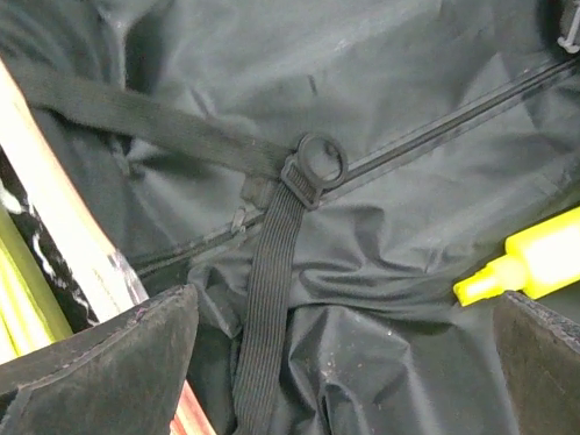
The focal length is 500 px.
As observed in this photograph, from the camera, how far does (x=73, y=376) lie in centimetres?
8.7

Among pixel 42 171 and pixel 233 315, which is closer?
pixel 42 171

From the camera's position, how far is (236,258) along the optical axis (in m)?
0.318

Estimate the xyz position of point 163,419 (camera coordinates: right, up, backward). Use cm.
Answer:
(-3.1, -4.9, -12.5)

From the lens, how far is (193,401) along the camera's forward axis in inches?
8.80

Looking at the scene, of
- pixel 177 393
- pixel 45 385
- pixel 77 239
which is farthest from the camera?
pixel 77 239

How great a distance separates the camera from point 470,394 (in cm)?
27.1

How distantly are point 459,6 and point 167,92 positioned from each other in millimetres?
189

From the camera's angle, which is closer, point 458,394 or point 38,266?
point 458,394

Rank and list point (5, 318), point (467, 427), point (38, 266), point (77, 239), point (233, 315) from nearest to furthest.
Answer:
point (77, 239) < point (5, 318) < point (467, 427) < point (233, 315) < point (38, 266)

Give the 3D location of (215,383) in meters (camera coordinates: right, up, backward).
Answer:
(-0.036, -0.083, -0.253)

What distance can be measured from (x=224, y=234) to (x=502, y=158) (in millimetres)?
184

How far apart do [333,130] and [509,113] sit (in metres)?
0.117

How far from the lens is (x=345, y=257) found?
31.2 cm

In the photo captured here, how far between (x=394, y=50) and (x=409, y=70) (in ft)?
0.051

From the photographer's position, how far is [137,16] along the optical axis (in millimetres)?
321

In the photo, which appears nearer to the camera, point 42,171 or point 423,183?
point 42,171

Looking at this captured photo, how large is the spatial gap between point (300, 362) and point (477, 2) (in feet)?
0.806

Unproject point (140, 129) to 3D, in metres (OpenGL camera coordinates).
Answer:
(-0.081, 0.048, -0.288)

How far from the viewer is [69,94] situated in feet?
0.854

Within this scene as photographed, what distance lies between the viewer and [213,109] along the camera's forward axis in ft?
1.049

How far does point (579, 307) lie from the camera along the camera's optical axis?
0.968ft

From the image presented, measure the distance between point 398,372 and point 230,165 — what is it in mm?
160
